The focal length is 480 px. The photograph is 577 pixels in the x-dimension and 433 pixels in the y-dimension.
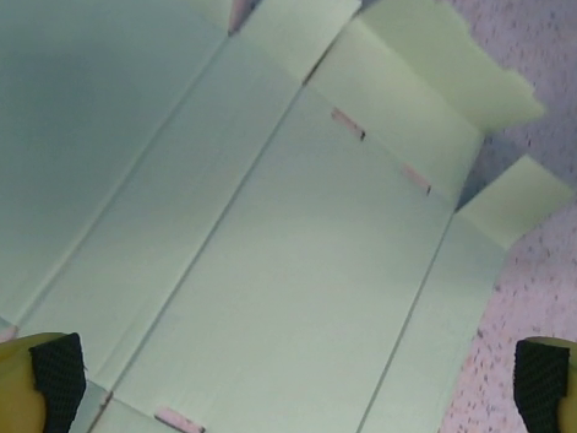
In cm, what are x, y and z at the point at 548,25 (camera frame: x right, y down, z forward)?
(16.5, -12.1, 29.2)

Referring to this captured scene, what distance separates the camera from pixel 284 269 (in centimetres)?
20.5

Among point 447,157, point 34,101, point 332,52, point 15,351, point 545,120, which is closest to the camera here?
point 15,351

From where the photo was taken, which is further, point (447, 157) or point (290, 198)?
point (447, 157)

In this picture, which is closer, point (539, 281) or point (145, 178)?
point (145, 178)

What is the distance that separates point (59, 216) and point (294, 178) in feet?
0.313

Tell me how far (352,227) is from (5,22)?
0.530 feet

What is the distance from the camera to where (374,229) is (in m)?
0.225

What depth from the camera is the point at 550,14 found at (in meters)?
0.295

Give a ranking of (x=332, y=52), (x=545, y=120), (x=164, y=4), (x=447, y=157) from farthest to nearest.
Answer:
(x=545, y=120) > (x=447, y=157) > (x=332, y=52) > (x=164, y=4)

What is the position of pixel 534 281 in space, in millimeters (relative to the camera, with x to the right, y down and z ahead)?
(136, 36, 264)

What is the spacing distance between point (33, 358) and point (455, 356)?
8.05 inches

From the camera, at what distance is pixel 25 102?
0.169 m

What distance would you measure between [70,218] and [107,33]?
7.4 cm

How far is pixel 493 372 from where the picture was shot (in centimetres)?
24.6

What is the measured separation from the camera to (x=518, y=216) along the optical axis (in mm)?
246

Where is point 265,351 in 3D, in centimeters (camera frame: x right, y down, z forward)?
(-1.0, 5.5, 19.8)

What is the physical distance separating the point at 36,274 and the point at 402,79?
18.7 centimetres

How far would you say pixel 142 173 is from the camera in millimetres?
184

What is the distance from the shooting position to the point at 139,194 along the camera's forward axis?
183mm

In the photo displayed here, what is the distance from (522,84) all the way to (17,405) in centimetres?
22.1

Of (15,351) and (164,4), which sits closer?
(15,351)

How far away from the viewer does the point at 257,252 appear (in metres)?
0.201
